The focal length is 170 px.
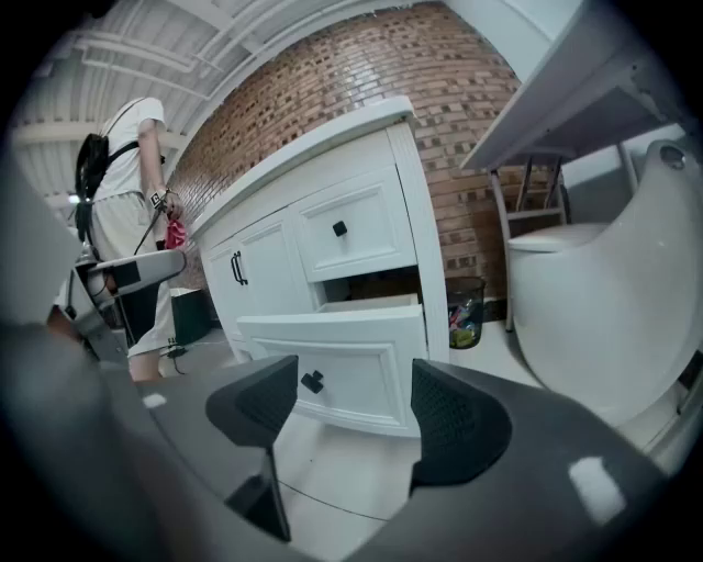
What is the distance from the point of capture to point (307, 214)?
1.303ft

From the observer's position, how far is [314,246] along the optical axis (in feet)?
1.357

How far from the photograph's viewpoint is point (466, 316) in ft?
1.775

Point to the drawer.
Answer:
(353, 361)

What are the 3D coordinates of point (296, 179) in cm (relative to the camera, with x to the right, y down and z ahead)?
(-14.8, -26.0, 38.7)

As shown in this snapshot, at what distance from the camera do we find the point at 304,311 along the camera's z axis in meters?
0.473

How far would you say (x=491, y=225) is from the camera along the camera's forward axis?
58.8 cm

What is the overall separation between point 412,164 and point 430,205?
9.4cm

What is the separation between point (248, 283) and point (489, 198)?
3.453 feet

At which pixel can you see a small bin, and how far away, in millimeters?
(467, 310), 537 millimeters

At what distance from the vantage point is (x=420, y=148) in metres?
0.623

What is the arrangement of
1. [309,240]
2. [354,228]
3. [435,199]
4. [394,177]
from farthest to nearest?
1. [435,199]
2. [309,240]
3. [354,228]
4. [394,177]

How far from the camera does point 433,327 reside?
13.77 inches

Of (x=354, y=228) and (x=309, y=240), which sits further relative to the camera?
(x=309, y=240)

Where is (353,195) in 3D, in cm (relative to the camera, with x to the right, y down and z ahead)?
(0.2, -18.3, 34.6)

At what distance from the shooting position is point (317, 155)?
1.146ft

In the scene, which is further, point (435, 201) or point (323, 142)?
point (435, 201)

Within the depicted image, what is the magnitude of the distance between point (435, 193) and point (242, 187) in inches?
29.74

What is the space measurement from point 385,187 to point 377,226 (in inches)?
3.37
